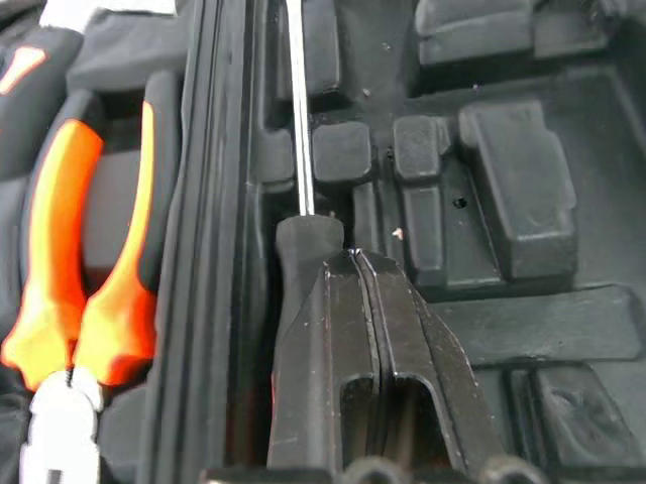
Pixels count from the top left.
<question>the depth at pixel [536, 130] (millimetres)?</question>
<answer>Looks like 107 millimetres.</answer>
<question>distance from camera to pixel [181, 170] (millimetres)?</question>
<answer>Maybe 120 millimetres.</answer>
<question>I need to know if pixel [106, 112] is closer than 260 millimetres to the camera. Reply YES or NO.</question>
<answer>YES</answer>
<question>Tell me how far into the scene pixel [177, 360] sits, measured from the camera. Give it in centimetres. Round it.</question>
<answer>Somewhere near 10 centimetres.</answer>
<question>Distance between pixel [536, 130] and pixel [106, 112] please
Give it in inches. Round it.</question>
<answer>~6 inches</answer>
